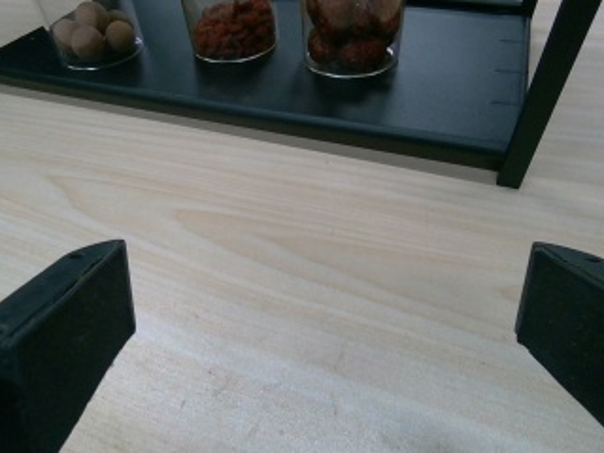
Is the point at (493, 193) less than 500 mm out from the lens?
Yep
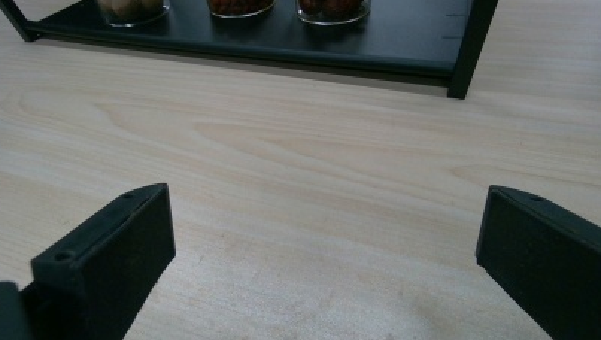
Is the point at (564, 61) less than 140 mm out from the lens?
Nope
